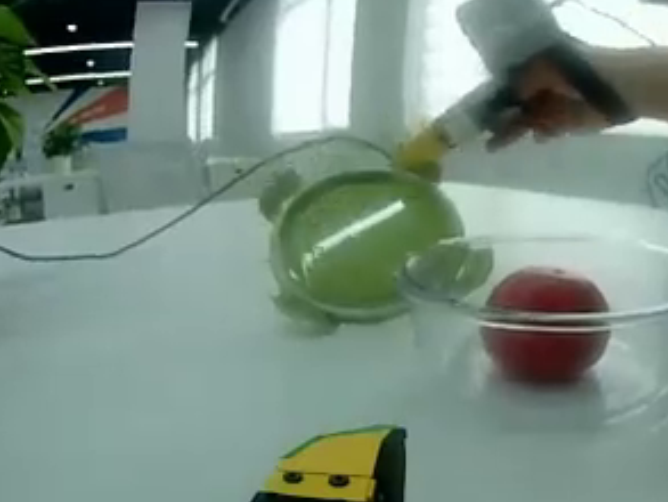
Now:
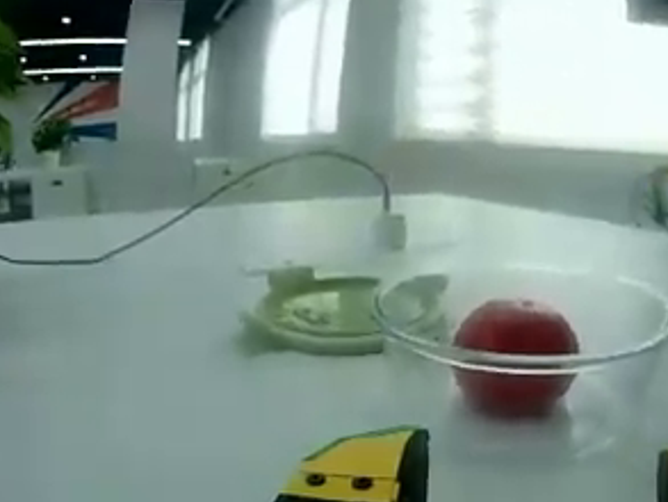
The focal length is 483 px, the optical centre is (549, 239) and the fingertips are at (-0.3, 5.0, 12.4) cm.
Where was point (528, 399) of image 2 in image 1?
[558, 361]
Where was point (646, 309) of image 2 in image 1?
out of view
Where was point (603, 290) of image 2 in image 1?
[630, 257]
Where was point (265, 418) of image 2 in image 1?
[283, 398]
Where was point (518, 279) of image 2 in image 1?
[544, 249]
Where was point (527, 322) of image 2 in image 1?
[557, 287]
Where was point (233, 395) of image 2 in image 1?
[249, 379]
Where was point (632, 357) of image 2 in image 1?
[666, 315]
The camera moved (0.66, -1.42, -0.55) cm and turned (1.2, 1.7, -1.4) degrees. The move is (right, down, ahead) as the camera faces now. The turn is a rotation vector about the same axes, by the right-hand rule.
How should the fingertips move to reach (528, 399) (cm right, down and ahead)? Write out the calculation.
Same point in image 1: (558, 361)
Lens distortion: too large to triangulate
Estimated depth: about 25.1 cm
Right of the camera: about -1.1 cm
Down from the camera: about 8.7 cm
Offset = (right, down, depth) - fingertips = (-1.1, 8.7, 25.1) - (-0.3, 5.0, 12.4) = (-0.8, 3.7, 12.7) cm
If I closed now, would that point be between the fingertips? no
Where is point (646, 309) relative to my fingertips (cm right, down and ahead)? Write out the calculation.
Same point in image 1: out of view, so can't triangulate
Estimated depth: about 28.1 cm
Right of the camera = (x - centre x) * depth / focal length = (646 - 549) * 28.1 / 483 = 5.6 cm
Down from the camera = (y - centre y) * depth / focal length = (309 - 239) * 28.1 / 483 = 4.1 cm
Offset = (right, down, depth) - fingertips = (5.6, 4.1, 28.1) - (-0.3, 5.0, 12.4) = (5.9, -0.9, 15.7) cm
If I closed now, would that point be between the fingertips? no
